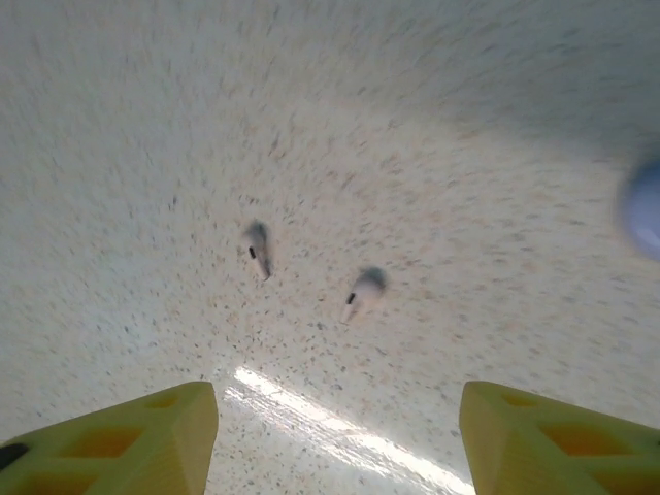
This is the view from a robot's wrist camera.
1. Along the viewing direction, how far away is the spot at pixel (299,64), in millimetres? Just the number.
251
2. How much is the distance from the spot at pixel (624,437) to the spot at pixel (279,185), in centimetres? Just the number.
22.1
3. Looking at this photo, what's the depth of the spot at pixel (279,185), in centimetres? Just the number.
25.7
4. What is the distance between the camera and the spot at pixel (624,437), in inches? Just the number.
2.5
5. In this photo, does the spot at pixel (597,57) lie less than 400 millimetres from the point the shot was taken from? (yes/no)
yes
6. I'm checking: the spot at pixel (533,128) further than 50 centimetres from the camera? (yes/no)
no
